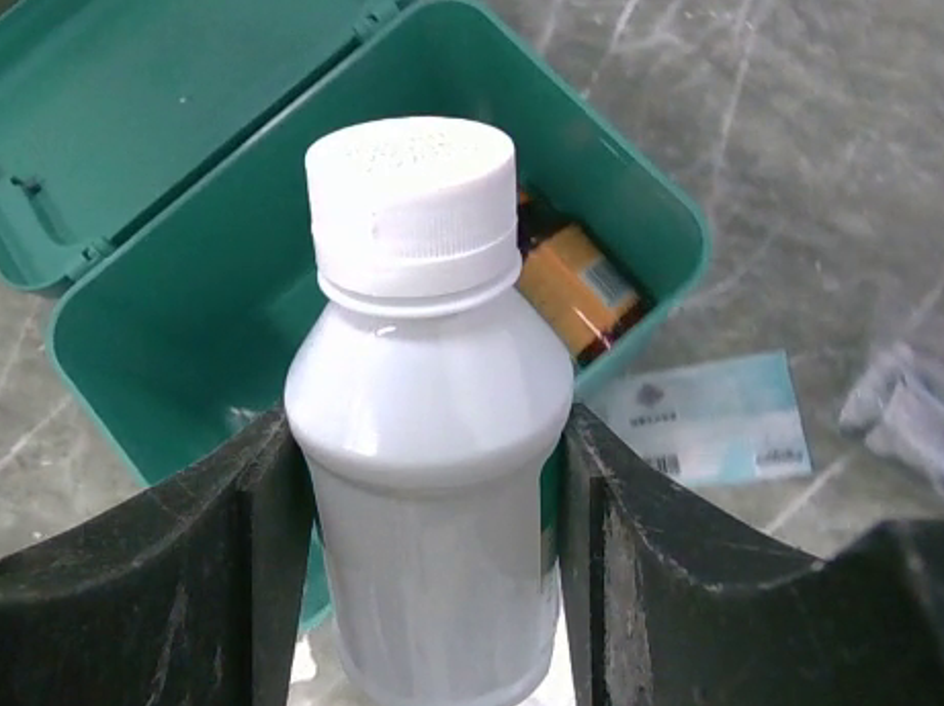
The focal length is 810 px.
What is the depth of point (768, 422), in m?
0.388
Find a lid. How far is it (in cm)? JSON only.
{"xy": [93, 103], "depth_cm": 37.9}
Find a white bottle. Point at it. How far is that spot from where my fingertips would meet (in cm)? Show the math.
Where the fingertips would meet: pixel (453, 408), depth ≈ 14.9 cm
White bottle: pixel (428, 385), depth ≈ 11.0 cm
Forward = object depth - fingertip depth = 11.0 - 14.9 = -3.9 cm
Right of the fingertips ≈ -0.3 cm
Down from the fingertips ≈ -0.8 cm
Total distance = sqrt(forward^2 + right^2 + down^2) = sqrt((-3.9)^2 + (-0.3)^2 + (-0.8)^2) = 4.0 cm
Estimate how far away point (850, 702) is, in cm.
4.0
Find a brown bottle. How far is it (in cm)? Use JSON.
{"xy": [574, 287], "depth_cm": 36.7}
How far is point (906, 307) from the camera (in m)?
0.396
